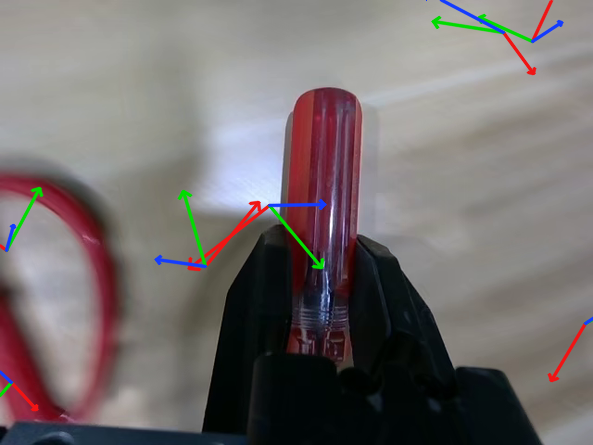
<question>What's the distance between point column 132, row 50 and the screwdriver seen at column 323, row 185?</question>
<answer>85 mm</answer>
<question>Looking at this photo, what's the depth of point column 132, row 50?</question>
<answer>129 mm</answer>
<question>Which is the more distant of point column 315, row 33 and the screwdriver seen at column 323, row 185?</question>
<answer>Point column 315, row 33</answer>
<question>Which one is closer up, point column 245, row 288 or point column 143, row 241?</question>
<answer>Point column 245, row 288</answer>
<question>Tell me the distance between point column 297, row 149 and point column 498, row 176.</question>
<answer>79 mm</answer>
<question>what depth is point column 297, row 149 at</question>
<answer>116 mm</answer>
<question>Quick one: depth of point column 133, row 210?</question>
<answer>125 mm</answer>
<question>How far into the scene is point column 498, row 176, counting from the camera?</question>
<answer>136 mm</answer>
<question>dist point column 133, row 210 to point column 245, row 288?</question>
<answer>59 mm</answer>
